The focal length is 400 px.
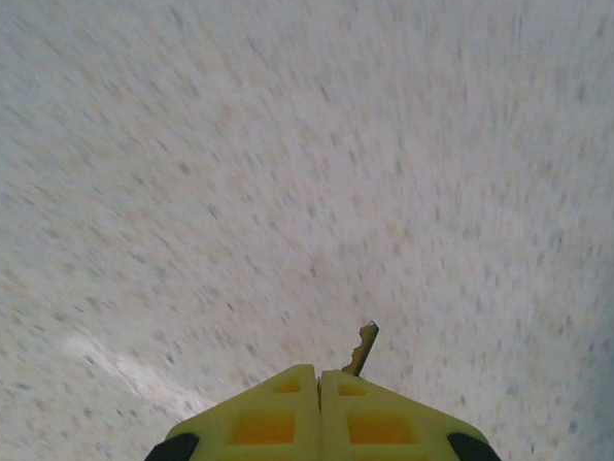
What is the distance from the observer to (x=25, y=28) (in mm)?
204

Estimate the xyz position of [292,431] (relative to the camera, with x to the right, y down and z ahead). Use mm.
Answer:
(-3, 36, 72)

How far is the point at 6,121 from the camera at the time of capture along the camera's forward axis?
7.90 inches

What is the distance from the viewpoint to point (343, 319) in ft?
0.581

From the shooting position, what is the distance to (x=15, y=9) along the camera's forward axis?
0.675 feet

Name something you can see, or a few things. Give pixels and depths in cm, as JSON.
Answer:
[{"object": "key", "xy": [363, 350], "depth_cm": 17.4}]

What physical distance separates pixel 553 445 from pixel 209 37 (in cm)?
23.9

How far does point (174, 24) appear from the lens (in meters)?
0.197

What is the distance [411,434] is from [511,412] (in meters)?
0.131

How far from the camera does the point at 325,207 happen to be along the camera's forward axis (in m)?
0.182

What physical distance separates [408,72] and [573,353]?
14.2cm

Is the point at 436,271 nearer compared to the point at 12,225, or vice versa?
the point at 436,271

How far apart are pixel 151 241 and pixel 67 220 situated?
0.143ft

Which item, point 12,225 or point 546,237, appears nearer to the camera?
point 546,237

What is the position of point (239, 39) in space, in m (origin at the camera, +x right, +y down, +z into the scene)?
(-0.032, -0.090, 0.193)

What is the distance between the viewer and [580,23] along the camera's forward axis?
17.9 cm

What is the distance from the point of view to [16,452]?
18.5cm
